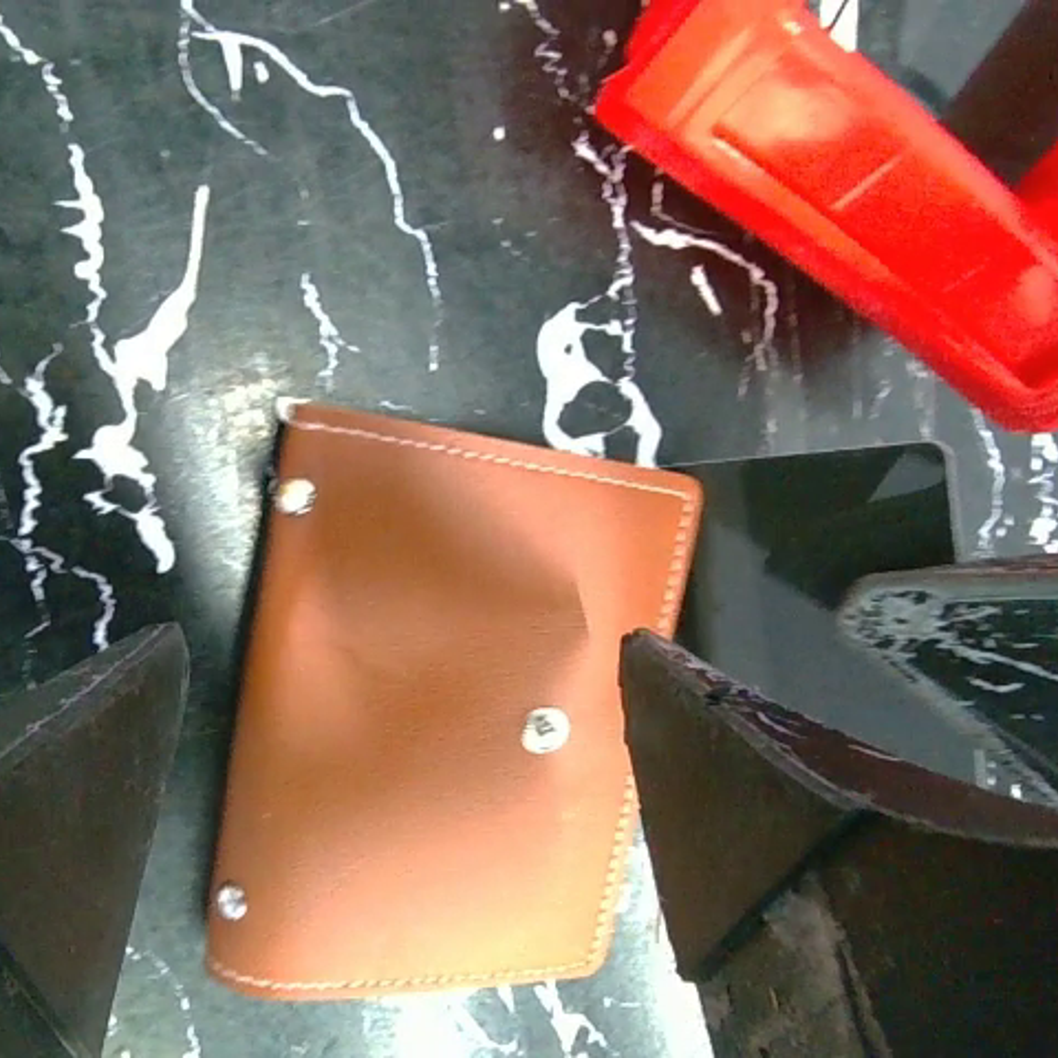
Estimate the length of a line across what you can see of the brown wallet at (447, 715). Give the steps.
Physical size ~ 10.5 cm
Opposite edges: (398, 991), (496, 442)
Apparent size = sqrt((496 - 398)**2 + (991 - 442)**2) = 558 px
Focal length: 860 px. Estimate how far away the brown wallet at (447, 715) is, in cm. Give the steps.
Distance = focal length * physical size / apparent size = 860 * 10.5 / 558 = 16.2 cm
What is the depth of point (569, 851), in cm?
16.9
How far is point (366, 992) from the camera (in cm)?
16.2
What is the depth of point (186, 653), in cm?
14.9
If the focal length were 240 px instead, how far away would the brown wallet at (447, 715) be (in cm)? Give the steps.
Distance = focal length * physical size / apparent size = 240 * 10.5 / 558 = 4.5 cm
